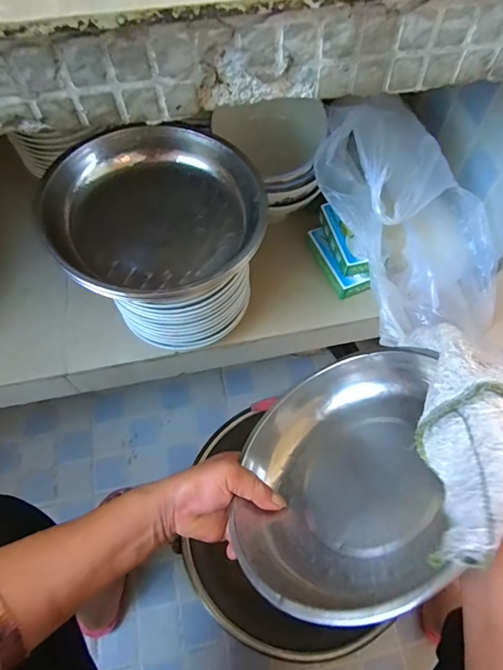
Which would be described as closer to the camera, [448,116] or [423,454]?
[423,454]

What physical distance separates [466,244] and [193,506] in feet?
1.529

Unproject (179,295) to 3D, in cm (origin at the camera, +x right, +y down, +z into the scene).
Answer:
(-6.8, -3.7, 39.7)

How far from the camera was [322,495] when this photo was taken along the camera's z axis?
1.192 feet

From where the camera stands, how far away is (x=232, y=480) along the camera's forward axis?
355 mm

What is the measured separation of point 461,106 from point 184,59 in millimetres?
459

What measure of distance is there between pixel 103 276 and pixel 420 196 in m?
0.374

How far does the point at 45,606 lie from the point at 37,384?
311 millimetres

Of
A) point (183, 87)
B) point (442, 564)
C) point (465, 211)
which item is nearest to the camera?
point (442, 564)

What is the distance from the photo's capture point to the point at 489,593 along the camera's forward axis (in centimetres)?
28.4

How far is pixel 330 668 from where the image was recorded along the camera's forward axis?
2.234 ft

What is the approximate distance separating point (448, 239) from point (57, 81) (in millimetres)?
475

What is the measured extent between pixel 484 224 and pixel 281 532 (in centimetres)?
44.8

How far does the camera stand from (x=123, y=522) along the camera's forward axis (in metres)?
0.348

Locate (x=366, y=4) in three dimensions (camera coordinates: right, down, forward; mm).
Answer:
(72, -206, 263)

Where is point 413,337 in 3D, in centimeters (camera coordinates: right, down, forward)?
(14.5, 0.2, 36.0)

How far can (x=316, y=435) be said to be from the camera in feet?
1.321

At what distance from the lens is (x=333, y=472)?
0.374 meters

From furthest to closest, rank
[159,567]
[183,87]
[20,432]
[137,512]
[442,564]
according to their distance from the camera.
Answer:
[20,432] > [159,567] > [137,512] > [183,87] > [442,564]

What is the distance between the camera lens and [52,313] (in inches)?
23.53

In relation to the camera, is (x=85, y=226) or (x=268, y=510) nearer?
(x=268, y=510)

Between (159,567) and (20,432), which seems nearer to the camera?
(159,567)

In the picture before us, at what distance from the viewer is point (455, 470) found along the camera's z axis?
0.270 metres
